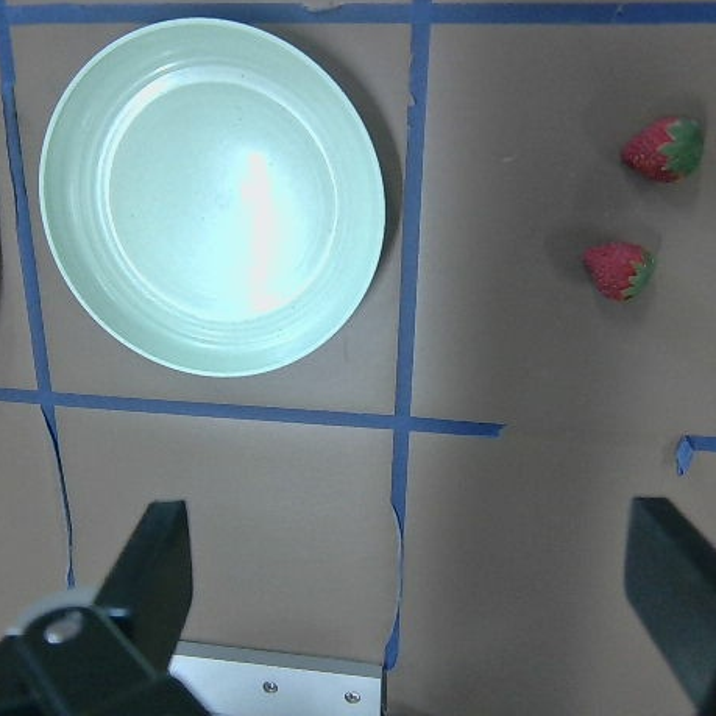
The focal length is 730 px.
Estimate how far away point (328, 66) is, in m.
0.39
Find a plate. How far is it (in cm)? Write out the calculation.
Location: (211, 184)
Edge pixels: (212, 19), (212, 375)
Size in the image = 375 - 19 = 356 px
Physical size ≈ 19.7 cm
Depth = focal length · physical size / size in the image = 730 · 19.7 / 356 = 40.4 cm
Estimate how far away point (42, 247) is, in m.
0.45
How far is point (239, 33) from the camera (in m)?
0.37
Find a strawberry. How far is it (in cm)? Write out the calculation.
Location: (662, 153)
Edge pixels: (623, 149), (702, 149)
Size in the image = 702 - 623 = 79 px
Physical size ≈ 3.8 cm
Depth = focal length · physical size / size in the image = 730 · 3.8 / 79 = 35.1 cm
